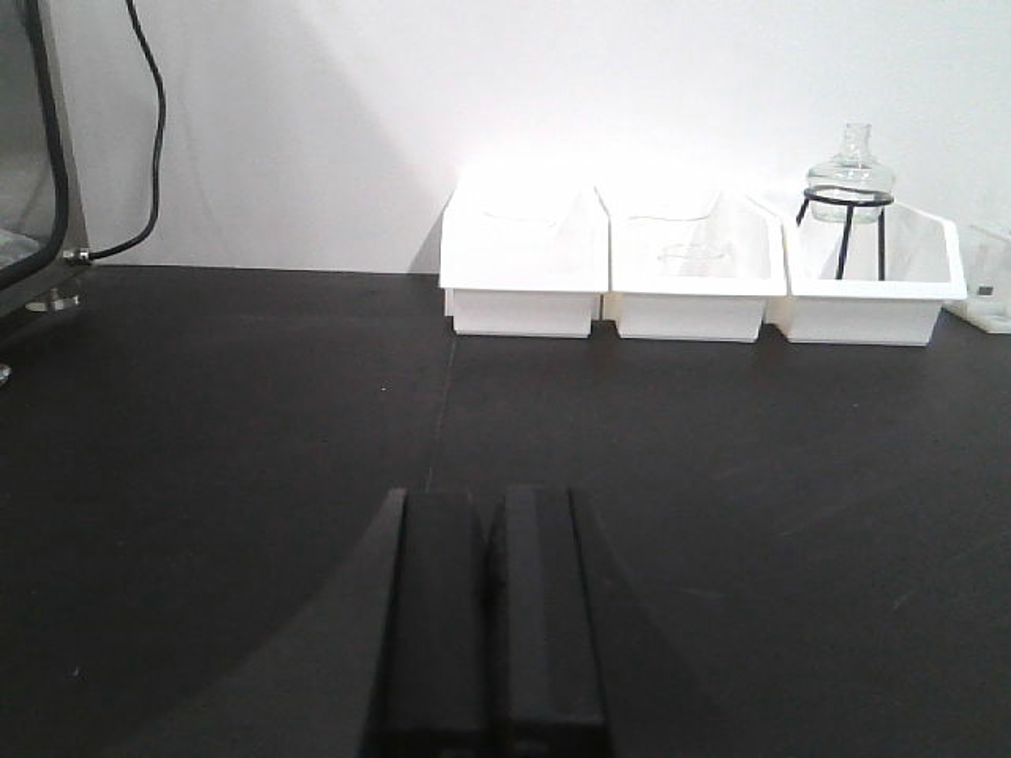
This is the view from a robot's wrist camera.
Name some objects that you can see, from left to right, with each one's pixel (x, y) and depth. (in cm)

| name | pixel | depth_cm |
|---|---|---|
| white plastic bin | [525, 251] | 86.1 |
| white plastic bin | [702, 262] | 77.7 |
| clear glass flask | [853, 174] | 73.8 |
| black metal tripod stand | [868, 199] | 73.1 |
| white plastic bin | [923, 264] | 74.9 |

